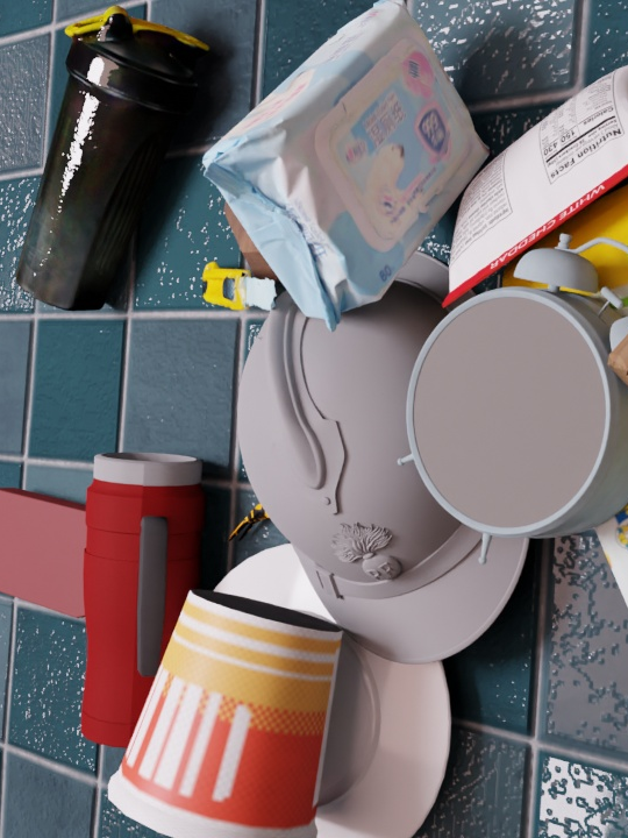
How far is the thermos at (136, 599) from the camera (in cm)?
75.5
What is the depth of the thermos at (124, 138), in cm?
80.7
